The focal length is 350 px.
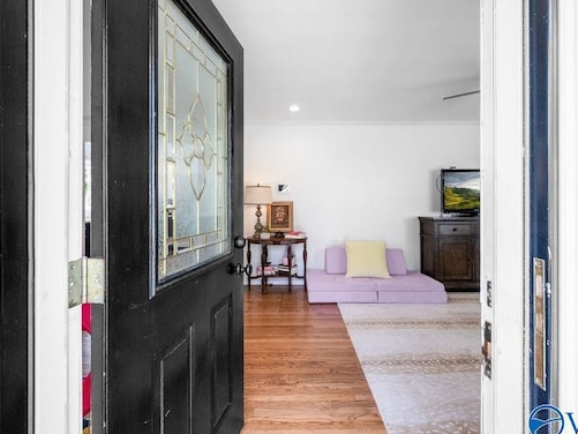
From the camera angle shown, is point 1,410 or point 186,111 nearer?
point 1,410

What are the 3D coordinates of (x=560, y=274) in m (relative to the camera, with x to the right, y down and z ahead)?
(0.51, 0.11, 0.66)

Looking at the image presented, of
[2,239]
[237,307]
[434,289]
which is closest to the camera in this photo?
[2,239]

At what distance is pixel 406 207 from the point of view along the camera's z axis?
208 inches

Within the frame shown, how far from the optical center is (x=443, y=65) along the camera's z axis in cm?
306

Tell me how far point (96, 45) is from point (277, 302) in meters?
3.87

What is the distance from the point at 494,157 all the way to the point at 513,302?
0.32 meters

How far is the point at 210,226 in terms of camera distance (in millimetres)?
1507

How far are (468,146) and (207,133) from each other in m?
4.91

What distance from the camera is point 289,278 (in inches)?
195

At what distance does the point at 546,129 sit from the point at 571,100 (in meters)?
0.06

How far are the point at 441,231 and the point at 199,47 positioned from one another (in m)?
4.23

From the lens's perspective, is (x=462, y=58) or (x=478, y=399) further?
(x=462, y=58)

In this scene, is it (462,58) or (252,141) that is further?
(252,141)

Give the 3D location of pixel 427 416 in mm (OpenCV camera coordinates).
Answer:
(781, 1117, 2001)

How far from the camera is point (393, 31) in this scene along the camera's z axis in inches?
97.6

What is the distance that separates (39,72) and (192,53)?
69cm

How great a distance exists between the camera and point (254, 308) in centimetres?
414

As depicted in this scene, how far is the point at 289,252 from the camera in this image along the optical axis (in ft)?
16.6

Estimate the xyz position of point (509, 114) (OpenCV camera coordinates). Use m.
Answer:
(0.48, -0.22, 0.75)

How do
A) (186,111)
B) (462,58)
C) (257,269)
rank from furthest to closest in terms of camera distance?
1. (257,269)
2. (462,58)
3. (186,111)

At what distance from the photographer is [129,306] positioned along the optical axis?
2.99ft

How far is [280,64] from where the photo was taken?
308 centimetres
